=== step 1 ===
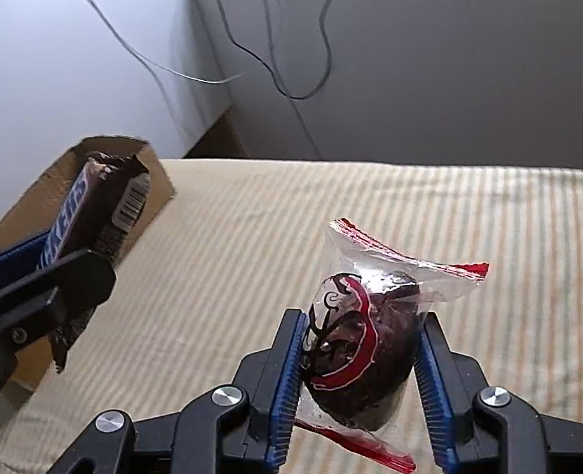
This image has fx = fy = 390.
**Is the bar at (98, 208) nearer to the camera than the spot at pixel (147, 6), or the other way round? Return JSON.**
{"answer": "bar at (98, 208)"}

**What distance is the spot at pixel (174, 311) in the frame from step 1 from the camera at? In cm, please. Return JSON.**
{"answer_cm": 29.0}

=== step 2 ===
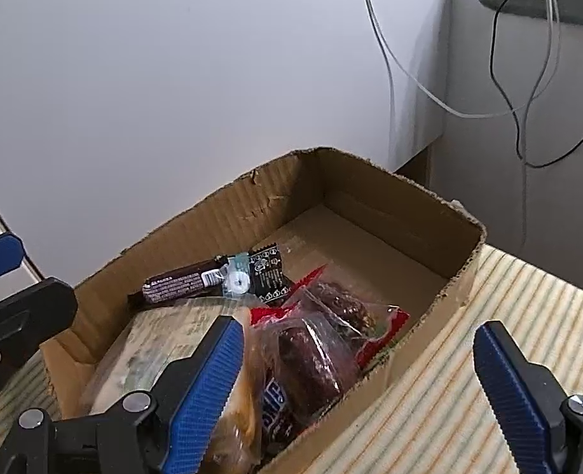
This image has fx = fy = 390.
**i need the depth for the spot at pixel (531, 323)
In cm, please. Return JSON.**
{"answer_cm": 22.8}

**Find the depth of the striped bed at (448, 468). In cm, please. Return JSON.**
{"answer_cm": 17.8}

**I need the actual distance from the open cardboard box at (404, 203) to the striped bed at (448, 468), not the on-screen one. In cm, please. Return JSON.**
{"answer_cm": 18.1}

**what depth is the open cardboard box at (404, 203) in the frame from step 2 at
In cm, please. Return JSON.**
{"answer_cm": 27.2}

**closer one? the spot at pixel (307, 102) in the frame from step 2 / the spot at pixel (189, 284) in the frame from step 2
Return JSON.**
{"answer": "spot at pixel (189, 284) in the frame from step 2"}

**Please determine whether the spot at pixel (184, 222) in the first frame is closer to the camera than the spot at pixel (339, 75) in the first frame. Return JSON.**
{"answer": true}

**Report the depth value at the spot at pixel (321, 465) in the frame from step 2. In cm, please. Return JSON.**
{"answer_cm": 19.6}

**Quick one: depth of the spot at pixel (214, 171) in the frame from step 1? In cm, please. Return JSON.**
{"answer_cm": 39.8}

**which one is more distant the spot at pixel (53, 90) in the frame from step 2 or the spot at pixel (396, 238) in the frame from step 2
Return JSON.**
{"answer": "spot at pixel (396, 238) in the frame from step 2"}

